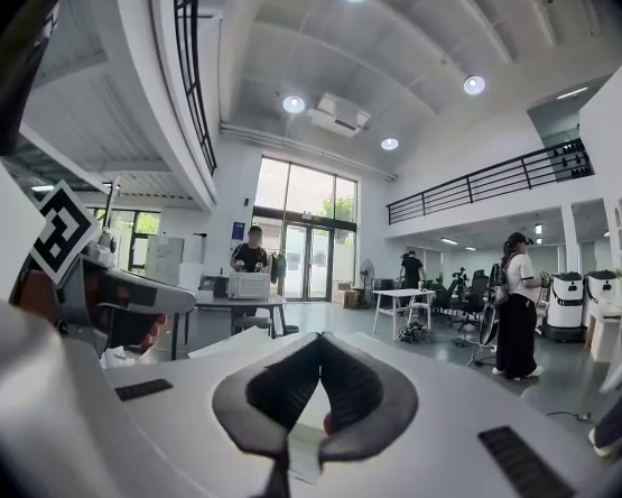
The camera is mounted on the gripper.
Question: camera to point (x=418, y=145) distance pls
Reply in plain English.
Answer: Its depth is about 5.88 m.

Question: Please report the distance between the lens and point (x=457, y=215). Reply in plain English.
Answer: Approximately 4.45 m.

Question: Based on this photo, what's the distance between point (x=418, y=145) and point (x=344, y=283)? Reply in plain English.
Answer: Straight line: 6.74 m.

Question: In this image, which is closer: point (x=347, y=326) or point (x=378, y=113)? Reply in plain English.
Answer: That's point (x=347, y=326).

Question: I need the depth offset of point (x=334, y=167) relative to point (x=172, y=191), please. Reply in plain English.
Answer: 2.56 m behind.

